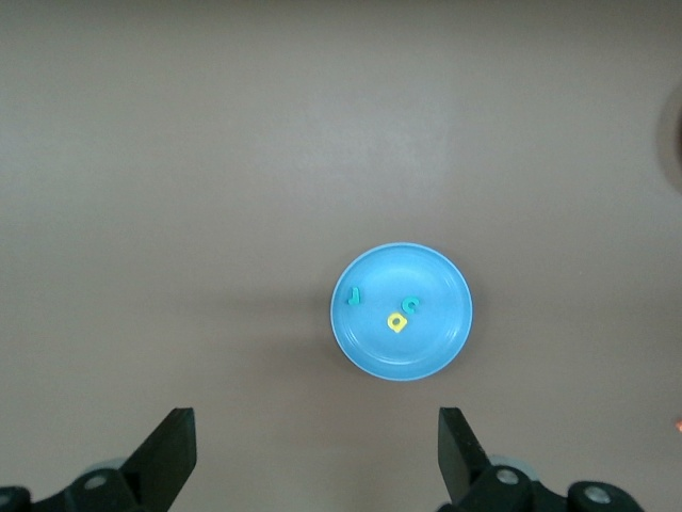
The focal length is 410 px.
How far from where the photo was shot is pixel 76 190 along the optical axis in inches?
23.68

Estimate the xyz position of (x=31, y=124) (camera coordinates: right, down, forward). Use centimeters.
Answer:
(-45.3, -19.7, 59.3)

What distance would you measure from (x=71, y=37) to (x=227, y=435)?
24.44 inches

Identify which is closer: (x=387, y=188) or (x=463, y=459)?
(x=463, y=459)

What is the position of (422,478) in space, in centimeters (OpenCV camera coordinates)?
(12.0, 33.4, 62.9)

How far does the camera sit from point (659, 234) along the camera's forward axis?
571 millimetres

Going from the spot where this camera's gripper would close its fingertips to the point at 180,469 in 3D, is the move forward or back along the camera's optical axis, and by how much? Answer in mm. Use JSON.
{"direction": "back", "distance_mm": 28}

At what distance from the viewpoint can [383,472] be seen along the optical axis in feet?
2.07

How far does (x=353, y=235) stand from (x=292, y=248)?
8.9cm

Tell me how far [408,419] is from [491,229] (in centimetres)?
30.6

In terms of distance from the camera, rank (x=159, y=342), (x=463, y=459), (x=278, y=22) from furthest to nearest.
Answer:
(x=159, y=342)
(x=278, y=22)
(x=463, y=459)

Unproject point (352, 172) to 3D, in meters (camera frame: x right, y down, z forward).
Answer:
(0.011, -0.124, 0.580)

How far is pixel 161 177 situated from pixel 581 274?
61.7cm

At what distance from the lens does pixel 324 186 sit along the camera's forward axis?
1.916 feet

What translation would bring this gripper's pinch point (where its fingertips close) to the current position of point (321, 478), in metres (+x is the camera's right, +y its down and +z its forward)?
(-0.025, 0.275, 0.473)

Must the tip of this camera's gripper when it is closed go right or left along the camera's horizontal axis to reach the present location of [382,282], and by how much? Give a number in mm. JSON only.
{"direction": "right", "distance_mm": 64}

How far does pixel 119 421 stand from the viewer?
2.104 feet

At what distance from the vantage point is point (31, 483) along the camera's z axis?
661 millimetres

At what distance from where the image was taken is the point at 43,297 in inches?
24.54

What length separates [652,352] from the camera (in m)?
0.59

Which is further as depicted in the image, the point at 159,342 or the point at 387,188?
the point at 159,342

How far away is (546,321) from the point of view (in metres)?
0.59

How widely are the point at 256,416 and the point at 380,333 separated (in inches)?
9.16

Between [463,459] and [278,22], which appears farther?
[278,22]

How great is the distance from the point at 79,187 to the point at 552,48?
0.69 meters

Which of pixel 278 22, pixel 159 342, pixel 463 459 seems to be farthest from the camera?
pixel 159 342

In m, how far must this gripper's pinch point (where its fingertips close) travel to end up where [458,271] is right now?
0.44
